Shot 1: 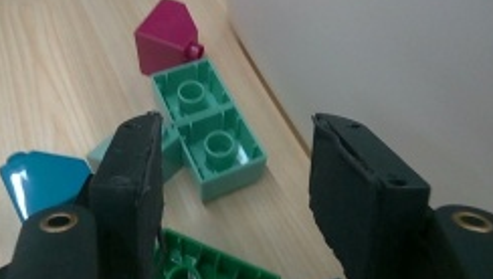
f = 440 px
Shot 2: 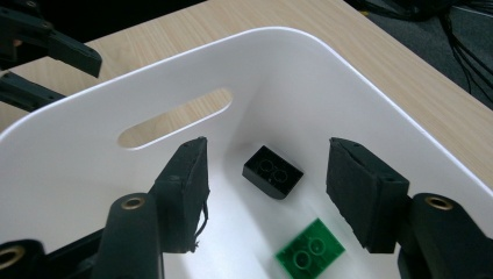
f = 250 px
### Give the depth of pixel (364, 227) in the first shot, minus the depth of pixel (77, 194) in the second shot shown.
-7.5 centimeters

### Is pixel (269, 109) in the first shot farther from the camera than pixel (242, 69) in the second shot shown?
yes

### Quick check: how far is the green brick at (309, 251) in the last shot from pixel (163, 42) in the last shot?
32.7 centimeters

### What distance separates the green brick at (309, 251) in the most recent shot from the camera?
19.7 centimeters

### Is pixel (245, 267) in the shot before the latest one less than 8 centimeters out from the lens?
no

